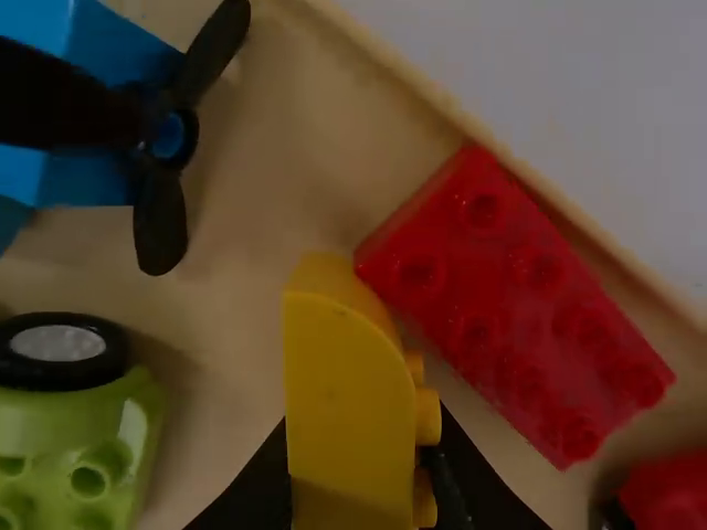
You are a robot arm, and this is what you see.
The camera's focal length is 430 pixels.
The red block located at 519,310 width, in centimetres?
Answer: 3.5 centimetres
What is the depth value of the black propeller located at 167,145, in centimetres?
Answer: 8.2 centimetres
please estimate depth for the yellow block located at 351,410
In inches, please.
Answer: 2.6 inches
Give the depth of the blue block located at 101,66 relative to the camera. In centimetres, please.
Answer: 6.6 centimetres
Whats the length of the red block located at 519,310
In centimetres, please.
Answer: 7.1 centimetres
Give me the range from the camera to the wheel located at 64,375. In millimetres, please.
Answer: 91 millimetres
